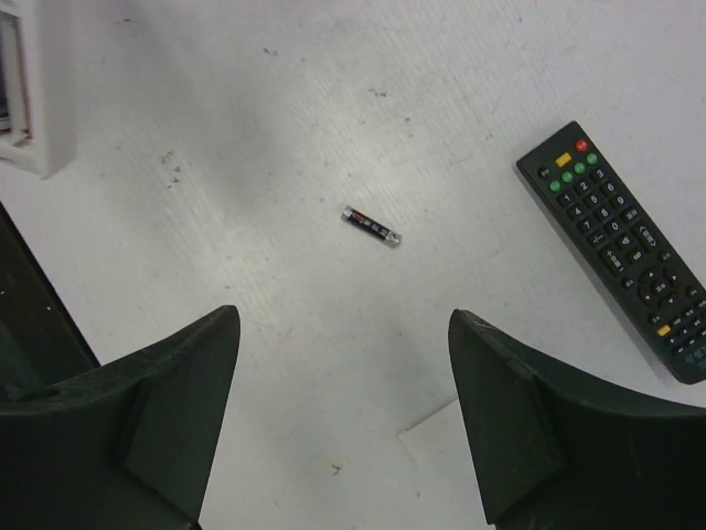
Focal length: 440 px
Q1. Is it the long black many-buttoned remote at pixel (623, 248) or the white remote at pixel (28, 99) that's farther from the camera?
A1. the long black many-buttoned remote

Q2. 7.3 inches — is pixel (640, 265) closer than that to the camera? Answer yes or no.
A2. no

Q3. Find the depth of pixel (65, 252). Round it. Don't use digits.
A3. twelve inches

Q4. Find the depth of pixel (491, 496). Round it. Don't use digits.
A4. four inches

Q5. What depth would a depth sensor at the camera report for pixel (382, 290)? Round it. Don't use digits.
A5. twelve inches

